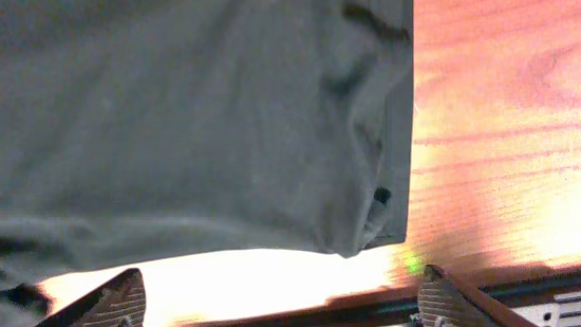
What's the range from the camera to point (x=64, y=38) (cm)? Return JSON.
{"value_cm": 21}
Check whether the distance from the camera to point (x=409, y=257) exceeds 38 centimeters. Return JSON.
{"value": false}
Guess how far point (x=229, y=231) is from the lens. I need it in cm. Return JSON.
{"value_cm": 28}
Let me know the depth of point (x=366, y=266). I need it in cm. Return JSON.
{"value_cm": 30}
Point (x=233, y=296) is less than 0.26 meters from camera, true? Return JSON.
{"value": false}
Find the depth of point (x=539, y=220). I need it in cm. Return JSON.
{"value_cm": 28}
